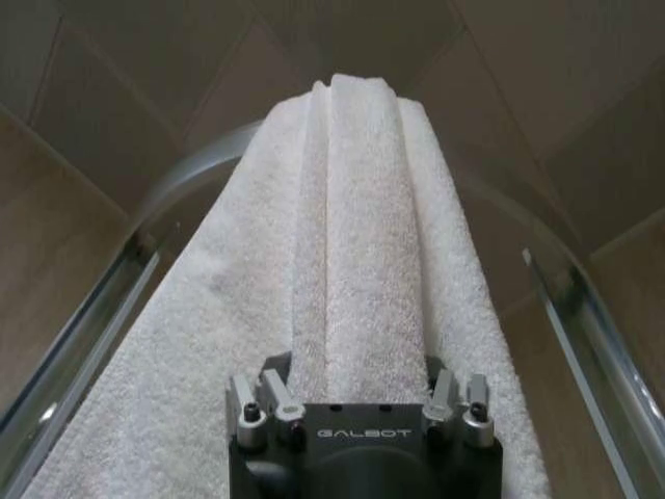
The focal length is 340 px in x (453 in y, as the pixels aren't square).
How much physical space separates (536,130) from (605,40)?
0.17m

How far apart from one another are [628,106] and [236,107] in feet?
2.90

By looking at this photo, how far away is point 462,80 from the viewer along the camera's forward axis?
74.0cm

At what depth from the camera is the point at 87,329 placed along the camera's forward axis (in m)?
0.42

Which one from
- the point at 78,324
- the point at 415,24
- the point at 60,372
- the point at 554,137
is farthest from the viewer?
the point at 554,137

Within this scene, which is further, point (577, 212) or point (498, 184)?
point (577, 212)

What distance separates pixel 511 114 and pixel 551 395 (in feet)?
1.80

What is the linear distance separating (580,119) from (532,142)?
101 mm

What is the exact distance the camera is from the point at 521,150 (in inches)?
31.75

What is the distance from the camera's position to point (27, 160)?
84.0 cm

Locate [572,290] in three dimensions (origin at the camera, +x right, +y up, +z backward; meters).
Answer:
(0.333, -0.038, -0.475)

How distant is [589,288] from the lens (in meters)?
0.47

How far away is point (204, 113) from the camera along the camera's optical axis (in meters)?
0.81

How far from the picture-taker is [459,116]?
0.78m

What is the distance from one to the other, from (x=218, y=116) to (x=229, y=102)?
0.04m

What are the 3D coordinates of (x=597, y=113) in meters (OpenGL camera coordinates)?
(0.589, 0.238, -0.756)

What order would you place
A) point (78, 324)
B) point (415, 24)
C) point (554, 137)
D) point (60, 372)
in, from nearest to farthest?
point (60, 372) < point (78, 324) < point (415, 24) < point (554, 137)

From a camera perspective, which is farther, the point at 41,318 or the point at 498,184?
the point at 41,318

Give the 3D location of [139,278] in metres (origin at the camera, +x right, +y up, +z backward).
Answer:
(-0.275, -0.024, -0.472)

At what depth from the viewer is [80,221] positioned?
0.88 m

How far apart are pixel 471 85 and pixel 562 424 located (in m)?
0.65

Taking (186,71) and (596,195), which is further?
(596,195)

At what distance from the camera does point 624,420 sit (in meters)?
0.35
